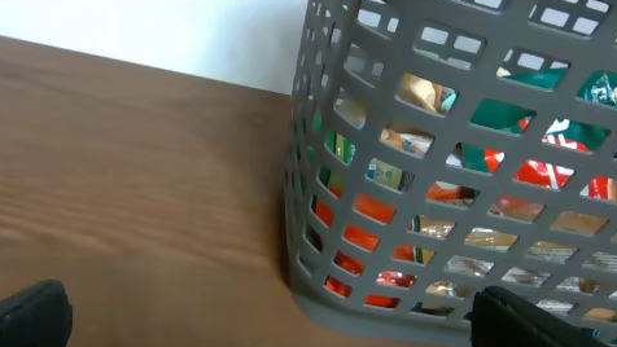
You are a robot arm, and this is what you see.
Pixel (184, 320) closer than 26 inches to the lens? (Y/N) Y.
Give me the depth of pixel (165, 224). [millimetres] Looks like 336 millimetres.
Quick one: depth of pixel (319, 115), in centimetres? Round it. It's about 24 centimetres away.
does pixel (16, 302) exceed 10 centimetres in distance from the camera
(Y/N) N.
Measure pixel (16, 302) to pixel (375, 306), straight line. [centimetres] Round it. They're about 23 centimetres apart.
